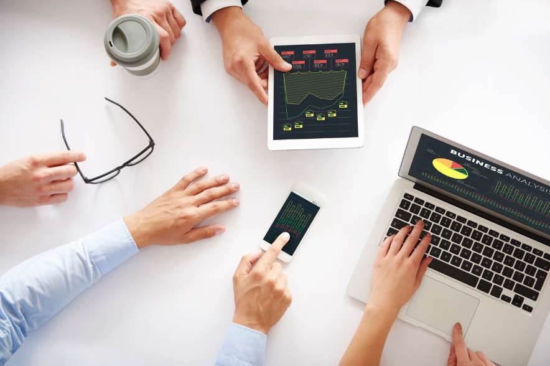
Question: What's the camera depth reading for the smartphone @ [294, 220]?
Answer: Approximately 895 mm

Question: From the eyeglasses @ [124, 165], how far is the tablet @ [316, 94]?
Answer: Approximately 375 mm

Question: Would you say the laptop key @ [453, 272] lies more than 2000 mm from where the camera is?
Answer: No

